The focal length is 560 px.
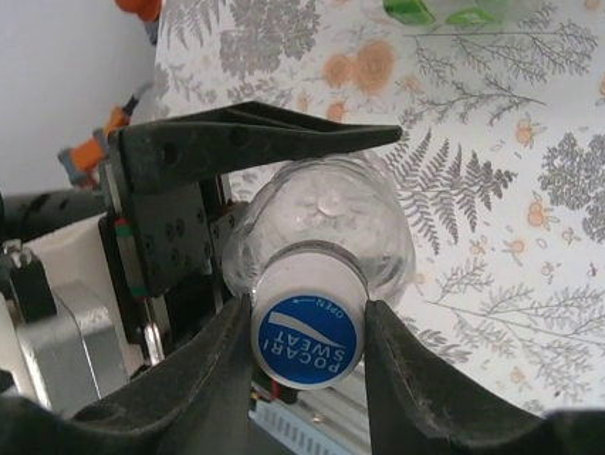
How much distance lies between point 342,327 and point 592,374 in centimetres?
30.9

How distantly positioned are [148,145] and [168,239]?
0.132 ft

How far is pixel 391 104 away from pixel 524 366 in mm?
236

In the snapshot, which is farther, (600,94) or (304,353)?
(600,94)

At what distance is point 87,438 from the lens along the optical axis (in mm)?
34

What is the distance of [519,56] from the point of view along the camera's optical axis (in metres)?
0.397

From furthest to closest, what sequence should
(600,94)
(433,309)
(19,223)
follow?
1. (433,309)
2. (600,94)
3. (19,223)

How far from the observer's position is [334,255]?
6.07 inches

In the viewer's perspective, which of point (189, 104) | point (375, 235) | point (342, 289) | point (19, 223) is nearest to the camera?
point (342, 289)

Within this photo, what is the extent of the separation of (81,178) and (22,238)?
575 mm

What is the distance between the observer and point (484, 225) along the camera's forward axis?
0.419m

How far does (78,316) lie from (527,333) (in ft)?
1.105

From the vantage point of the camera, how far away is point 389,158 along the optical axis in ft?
1.573

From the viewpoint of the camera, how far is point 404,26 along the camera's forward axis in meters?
0.465

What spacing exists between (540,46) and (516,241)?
13.8cm

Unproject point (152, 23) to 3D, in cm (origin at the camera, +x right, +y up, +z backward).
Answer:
(-21.3, 29.0, -80.2)

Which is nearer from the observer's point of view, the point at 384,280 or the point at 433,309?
the point at 384,280

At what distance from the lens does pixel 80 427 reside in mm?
34

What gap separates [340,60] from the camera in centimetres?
51.6

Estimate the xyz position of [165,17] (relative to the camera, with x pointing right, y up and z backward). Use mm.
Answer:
(-176, 269, -724)

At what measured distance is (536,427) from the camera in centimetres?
3.3

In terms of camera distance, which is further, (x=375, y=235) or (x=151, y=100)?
(x=151, y=100)

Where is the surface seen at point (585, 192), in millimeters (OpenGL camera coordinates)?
(189, 23, -367)
